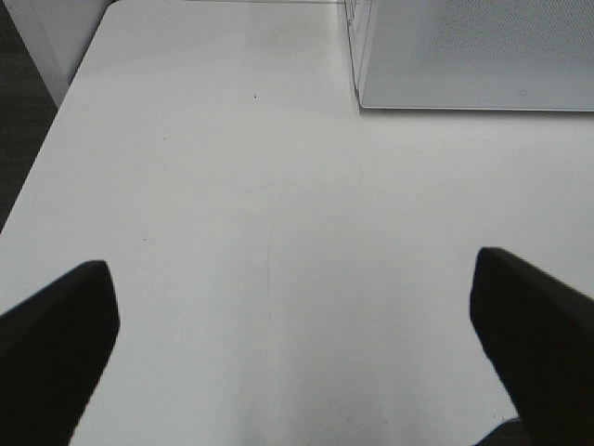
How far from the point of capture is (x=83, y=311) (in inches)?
4.11

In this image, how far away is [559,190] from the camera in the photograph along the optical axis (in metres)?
0.50

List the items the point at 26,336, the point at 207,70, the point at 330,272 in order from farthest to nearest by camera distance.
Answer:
1. the point at 207,70
2. the point at 330,272
3. the point at 26,336

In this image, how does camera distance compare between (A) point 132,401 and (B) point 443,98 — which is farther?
(B) point 443,98

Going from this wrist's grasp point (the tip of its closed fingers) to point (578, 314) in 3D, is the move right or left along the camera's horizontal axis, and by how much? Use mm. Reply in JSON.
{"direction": "right", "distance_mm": 52}

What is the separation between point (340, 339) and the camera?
1.285ft

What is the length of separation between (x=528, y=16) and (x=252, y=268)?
0.36 m

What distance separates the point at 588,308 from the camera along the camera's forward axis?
0.09 m

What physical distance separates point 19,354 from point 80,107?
21.41 inches

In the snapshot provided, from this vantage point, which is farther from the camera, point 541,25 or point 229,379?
point 541,25

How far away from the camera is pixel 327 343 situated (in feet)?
1.28

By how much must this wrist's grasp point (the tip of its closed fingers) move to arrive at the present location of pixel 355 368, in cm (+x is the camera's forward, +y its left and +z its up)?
(25.7, -4.9, -10.4)

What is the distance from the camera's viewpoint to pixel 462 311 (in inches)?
16.14

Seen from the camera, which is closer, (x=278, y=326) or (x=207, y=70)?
(x=278, y=326)

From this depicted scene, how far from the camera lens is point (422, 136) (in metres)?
0.54

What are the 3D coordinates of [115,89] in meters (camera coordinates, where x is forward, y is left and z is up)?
(0.583, 0.227, 0.143)

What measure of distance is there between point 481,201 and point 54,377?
46.4 cm

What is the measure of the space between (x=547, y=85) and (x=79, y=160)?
526 mm

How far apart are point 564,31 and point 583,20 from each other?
0.057ft

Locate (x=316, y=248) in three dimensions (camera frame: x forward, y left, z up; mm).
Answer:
(446, -20, -45)

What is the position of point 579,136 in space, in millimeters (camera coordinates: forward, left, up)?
(548, -337, 79)

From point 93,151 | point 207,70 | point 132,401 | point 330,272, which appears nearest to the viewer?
point 132,401

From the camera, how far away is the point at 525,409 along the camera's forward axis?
102mm

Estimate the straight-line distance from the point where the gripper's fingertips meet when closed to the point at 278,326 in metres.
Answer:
0.29

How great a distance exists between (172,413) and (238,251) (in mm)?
150

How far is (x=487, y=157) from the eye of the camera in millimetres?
524

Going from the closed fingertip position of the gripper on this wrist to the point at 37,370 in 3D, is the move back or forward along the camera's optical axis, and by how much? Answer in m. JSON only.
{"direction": "back", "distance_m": 0.033}
